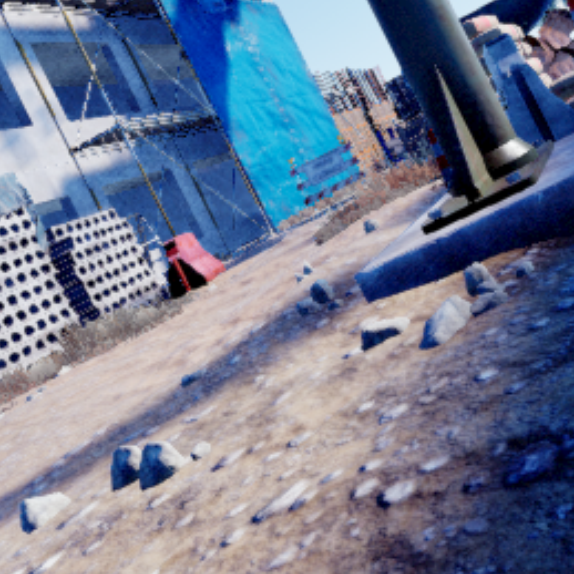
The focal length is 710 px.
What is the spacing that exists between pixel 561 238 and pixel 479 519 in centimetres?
153

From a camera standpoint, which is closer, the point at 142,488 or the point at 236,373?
the point at 142,488

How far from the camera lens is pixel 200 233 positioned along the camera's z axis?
2159 centimetres

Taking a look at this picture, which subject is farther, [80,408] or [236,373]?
[80,408]

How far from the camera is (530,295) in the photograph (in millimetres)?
1866

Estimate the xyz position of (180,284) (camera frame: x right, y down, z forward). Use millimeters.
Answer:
(-1454, -137, 11214)

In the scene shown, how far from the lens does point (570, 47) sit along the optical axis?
7.67m

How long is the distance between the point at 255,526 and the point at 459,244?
1.38 meters

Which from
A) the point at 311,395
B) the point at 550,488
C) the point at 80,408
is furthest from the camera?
the point at 80,408

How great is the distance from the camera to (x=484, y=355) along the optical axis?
1600 mm

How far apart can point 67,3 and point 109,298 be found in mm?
11456

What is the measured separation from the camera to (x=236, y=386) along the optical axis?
8.86 ft

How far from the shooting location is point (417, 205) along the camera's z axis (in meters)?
4.95

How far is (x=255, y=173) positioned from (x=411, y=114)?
28.6 ft

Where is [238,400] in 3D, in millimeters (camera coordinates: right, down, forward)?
(-129, 335, 2500)

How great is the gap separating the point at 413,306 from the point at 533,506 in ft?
4.78

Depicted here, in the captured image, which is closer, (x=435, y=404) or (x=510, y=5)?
(x=435, y=404)

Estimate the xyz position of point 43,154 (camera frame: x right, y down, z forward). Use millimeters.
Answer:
(-5463, -3239, 17732)

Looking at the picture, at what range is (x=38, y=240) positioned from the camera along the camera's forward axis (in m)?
10.9

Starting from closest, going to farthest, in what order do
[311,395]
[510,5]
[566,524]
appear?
1. [566,524]
2. [311,395]
3. [510,5]

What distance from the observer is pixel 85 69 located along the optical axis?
24.3 metres

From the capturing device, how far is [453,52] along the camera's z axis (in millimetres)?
2892

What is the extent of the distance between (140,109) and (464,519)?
2134 centimetres
